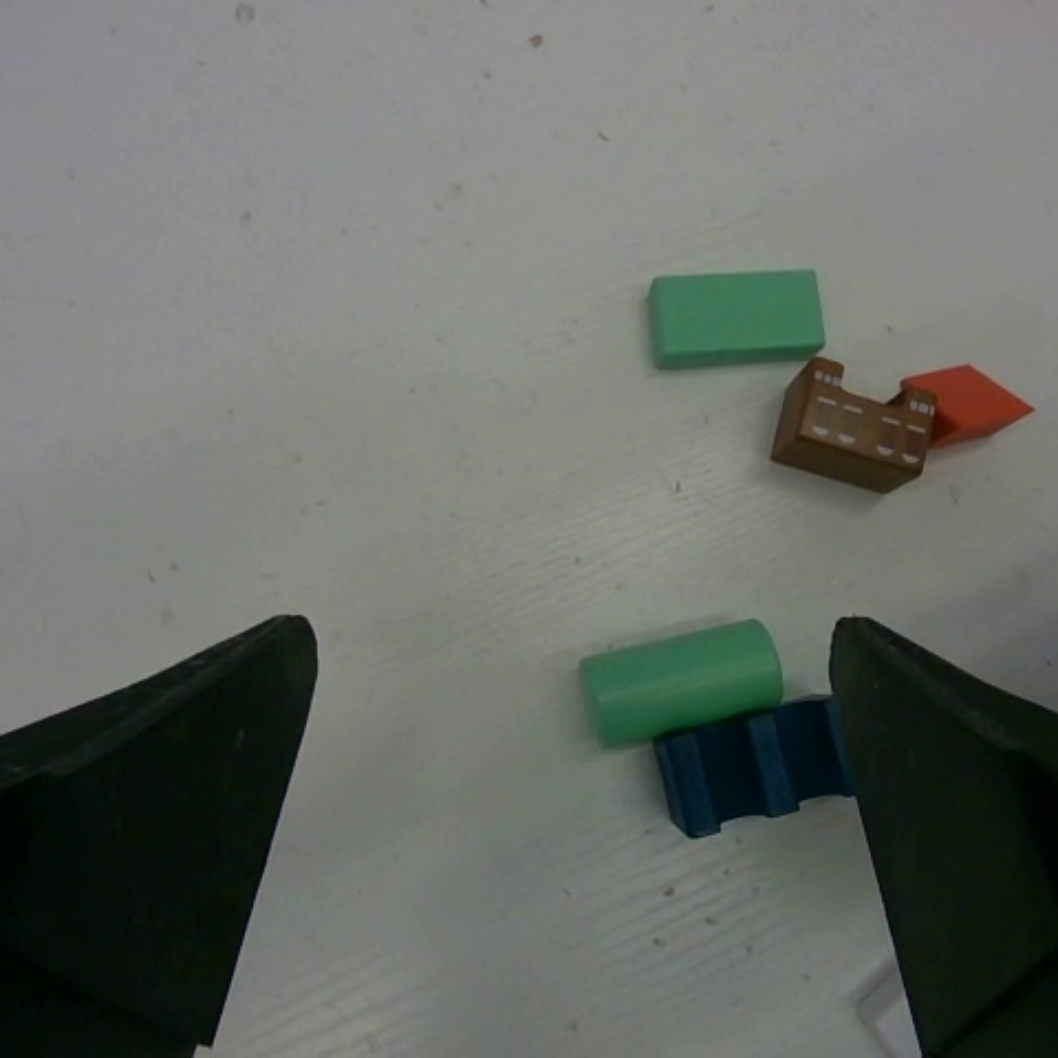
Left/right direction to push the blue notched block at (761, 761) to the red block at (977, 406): right.
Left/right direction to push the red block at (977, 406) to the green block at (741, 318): left.
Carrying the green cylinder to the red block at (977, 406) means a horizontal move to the right in the frame.
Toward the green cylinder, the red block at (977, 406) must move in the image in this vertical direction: down.
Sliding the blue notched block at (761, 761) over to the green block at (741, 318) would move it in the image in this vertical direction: up.
